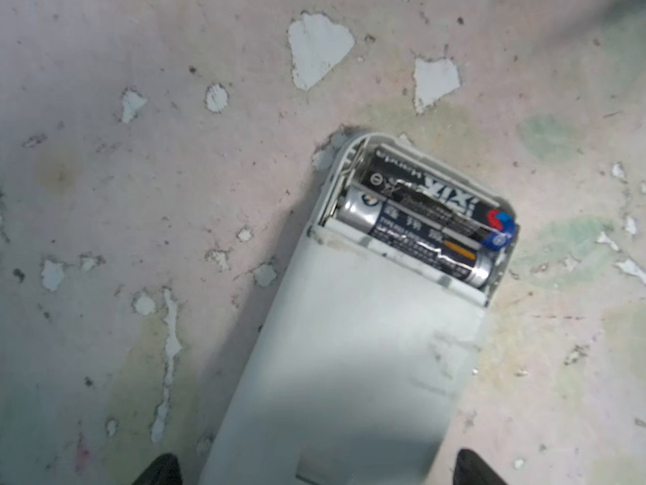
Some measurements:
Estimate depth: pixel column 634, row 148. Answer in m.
Approx. 0.11 metres
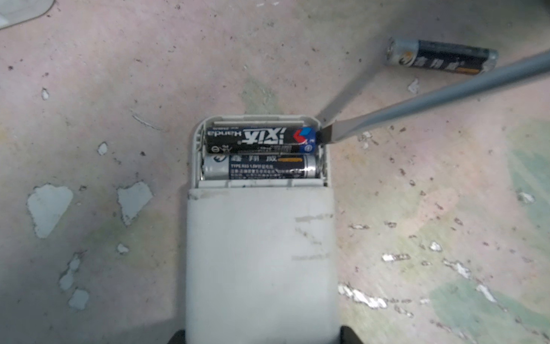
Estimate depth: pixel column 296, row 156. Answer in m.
Approx. 0.10 metres
